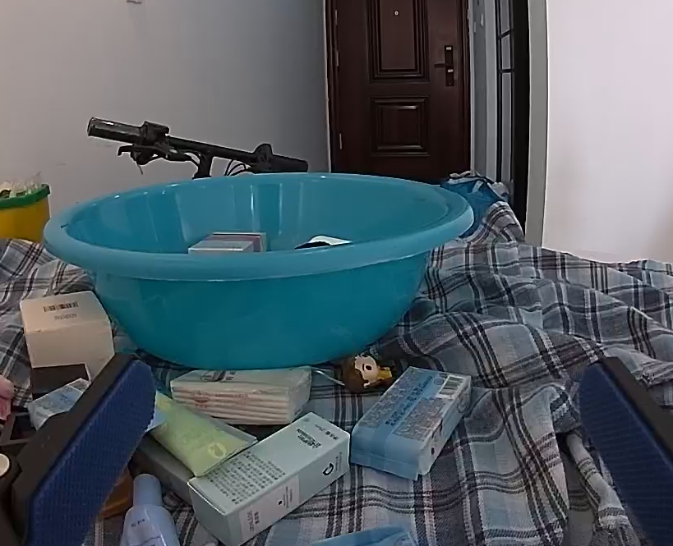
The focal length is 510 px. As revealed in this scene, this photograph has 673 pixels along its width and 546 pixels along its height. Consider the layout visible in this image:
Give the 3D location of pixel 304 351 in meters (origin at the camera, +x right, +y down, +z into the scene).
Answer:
(-0.020, 0.050, 0.318)

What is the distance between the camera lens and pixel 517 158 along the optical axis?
8.313ft

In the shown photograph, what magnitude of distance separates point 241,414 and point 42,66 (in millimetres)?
1097

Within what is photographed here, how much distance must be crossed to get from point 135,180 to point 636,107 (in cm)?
161.8

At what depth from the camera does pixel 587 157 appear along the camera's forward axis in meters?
1.466

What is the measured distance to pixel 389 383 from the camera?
1.066ft

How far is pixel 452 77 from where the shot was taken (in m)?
3.877

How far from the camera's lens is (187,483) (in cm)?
20.5

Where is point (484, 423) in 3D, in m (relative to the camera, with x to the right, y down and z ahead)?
(0.082, 0.087, 0.271)

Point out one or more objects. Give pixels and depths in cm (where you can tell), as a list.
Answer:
- pale green box (271, 478): 21.2 cm
- blue pack (411, 420): 26.0 cm
- plaid cloth (612, 346)
- blue plastic basin (251, 273): 25.1 cm

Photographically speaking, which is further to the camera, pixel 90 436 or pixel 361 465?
pixel 361 465

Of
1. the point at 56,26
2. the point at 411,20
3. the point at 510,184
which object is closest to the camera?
the point at 56,26

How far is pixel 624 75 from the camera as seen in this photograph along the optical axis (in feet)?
4.395

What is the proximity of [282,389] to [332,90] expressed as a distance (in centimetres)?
415.6

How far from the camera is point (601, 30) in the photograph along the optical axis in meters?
1.303

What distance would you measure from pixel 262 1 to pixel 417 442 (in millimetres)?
2695

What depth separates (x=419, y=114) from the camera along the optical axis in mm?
4048

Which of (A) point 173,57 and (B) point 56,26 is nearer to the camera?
(B) point 56,26
